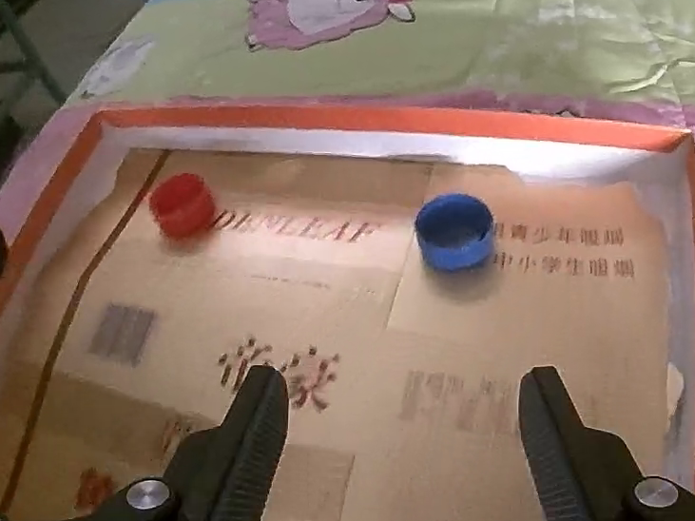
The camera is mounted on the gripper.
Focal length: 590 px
- If the arm picks up objects in order from the right of the image to the left, which does it grab first, the red cap at (183, 209) or the blue cap at (453, 226)?
- the blue cap
- Suppose I flip the picture like a mirror. Where does the blue cap at (453, 226) land relative to the red cap at (183, 209): left or right?
- left
